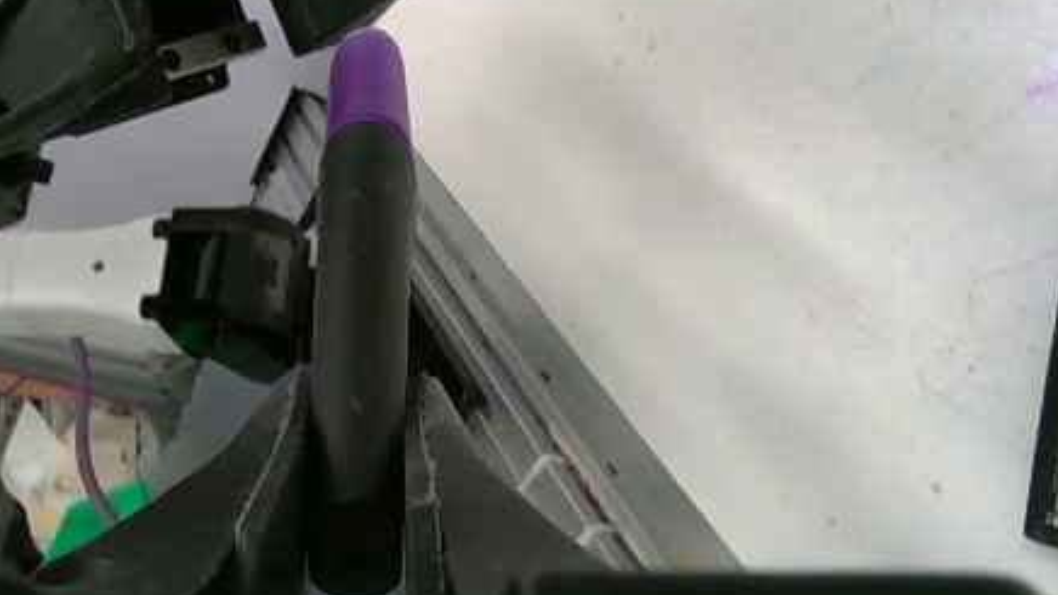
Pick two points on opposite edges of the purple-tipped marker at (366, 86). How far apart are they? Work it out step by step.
Real size ≈ 1.3 cm
Edges: (331, 86), (406, 86)
Size in the image = 406 - 331 = 75 px
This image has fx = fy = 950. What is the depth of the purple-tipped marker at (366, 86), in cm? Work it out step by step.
Depth = focal length × real size / size in the image = 950 × 1.3 / 75 = 16.5 cm
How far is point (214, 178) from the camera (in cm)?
84.6
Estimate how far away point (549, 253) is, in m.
0.48
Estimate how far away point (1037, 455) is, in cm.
26.0
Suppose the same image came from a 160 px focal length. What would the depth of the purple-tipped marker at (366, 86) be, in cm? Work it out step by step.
Depth = focal length × real size / size in the image = 160 × 1.3 / 75 = 2.8 cm
